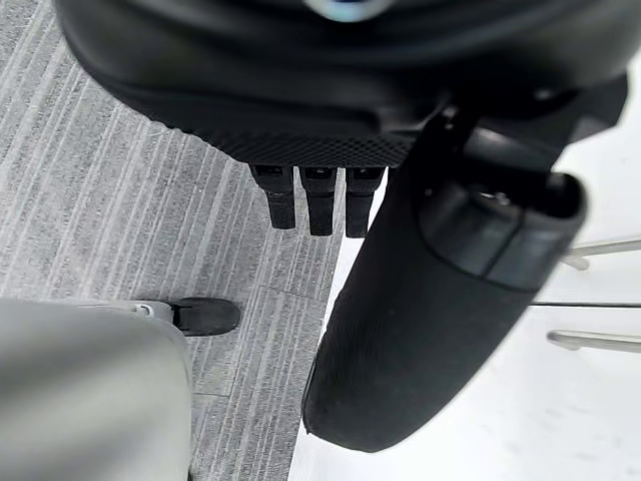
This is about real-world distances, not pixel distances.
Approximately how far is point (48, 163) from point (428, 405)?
2.227 ft

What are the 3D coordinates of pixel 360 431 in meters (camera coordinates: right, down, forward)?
(0.006, 0.040, 0.068)

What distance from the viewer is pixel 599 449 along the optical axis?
19.1 cm

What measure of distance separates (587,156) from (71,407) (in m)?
0.373

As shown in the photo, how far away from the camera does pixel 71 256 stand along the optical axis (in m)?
0.491

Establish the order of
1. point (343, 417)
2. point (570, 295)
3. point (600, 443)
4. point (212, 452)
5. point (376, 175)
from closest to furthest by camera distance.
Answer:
point (343, 417) < point (376, 175) < point (600, 443) < point (570, 295) < point (212, 452)

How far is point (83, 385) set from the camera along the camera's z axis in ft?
0.392

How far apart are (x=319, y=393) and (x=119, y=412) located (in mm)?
113

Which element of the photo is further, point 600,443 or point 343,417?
point 600,443

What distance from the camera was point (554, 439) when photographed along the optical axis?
21.7 centimetres

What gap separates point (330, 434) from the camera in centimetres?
7.2

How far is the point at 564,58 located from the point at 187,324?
57.7 cm

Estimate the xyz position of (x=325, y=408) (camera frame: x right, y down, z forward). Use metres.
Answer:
(-0.002, 0.036, 0.069)

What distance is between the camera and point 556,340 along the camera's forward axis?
23.0 cm

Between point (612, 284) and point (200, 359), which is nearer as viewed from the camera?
point (612, 284)

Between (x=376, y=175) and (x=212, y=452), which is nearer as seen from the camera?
(x=376, y=175)

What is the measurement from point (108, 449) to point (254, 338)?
48.4 centimetres

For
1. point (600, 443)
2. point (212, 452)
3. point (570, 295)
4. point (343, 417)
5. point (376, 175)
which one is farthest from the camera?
point (212, 452)

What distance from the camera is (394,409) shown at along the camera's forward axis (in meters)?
0.062

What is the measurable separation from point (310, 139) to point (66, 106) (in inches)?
26.36

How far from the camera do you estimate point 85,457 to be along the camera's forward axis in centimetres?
11.3

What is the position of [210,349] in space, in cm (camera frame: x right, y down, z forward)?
(-23.2, 17.7, 55.8)

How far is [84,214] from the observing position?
50.4 centimetres
